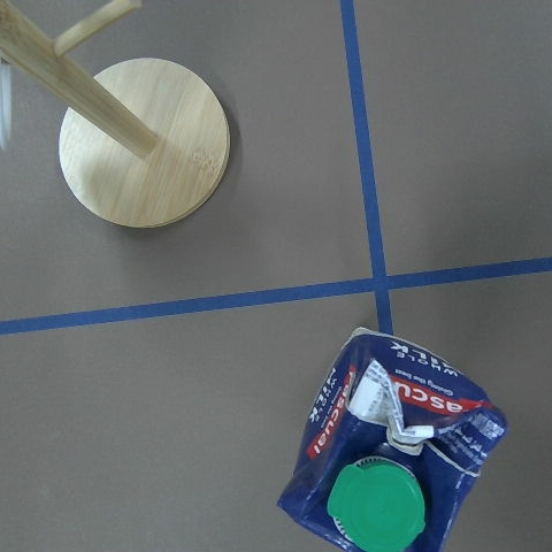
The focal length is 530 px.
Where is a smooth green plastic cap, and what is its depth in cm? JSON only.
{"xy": [376, 500], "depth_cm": 19.1}
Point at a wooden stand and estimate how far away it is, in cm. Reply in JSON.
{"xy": [146, 129], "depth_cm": 37.8}
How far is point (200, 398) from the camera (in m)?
0.394
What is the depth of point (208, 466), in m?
0.390
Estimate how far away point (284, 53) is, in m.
0.409
